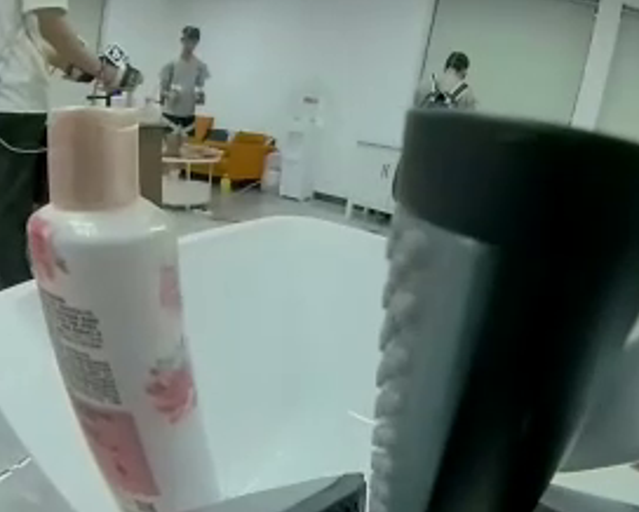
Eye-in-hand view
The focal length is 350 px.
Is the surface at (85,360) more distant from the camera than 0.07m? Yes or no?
yes
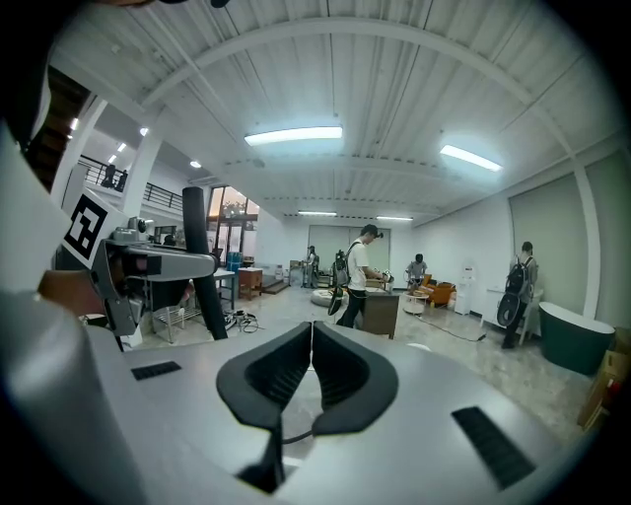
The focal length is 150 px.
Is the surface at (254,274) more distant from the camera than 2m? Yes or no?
yes
